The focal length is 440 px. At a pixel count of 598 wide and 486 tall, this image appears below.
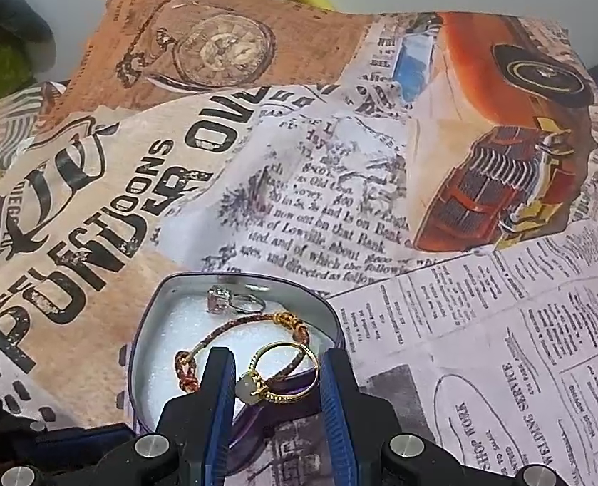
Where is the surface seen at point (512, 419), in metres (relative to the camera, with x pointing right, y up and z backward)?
(0.099, -0.079, -0.174)

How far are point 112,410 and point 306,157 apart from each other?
0.685 ft

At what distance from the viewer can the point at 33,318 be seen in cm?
20.7

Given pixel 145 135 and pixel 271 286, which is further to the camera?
pixel 145 135

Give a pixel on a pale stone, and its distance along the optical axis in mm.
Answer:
(279, 375), 176 mm

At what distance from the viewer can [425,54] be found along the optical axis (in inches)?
22.56

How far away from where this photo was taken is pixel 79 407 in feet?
0.63

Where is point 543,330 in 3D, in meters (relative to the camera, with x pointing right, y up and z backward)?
(0.130, -0.045, -0.204)

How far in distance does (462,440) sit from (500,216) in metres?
0.17

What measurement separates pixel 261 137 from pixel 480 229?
0.16 m

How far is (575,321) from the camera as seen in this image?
8.04 inches

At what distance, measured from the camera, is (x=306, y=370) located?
0.592ft

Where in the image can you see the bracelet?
(243, 336)

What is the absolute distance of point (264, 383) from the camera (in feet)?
0.57

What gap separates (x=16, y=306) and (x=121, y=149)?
0.18m

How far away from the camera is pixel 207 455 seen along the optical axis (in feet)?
0.25

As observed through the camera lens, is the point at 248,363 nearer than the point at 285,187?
Yes

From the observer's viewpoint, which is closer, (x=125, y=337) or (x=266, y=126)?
(x=125, y=337)

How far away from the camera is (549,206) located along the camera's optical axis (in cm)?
29.2
